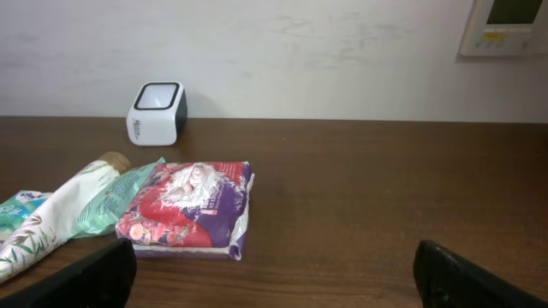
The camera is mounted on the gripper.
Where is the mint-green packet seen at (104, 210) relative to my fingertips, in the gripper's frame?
0.183m left, 0.111m down, 0.174m forward
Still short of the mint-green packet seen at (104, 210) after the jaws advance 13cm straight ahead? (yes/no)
yes
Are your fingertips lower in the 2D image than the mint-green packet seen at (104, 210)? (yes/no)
yes
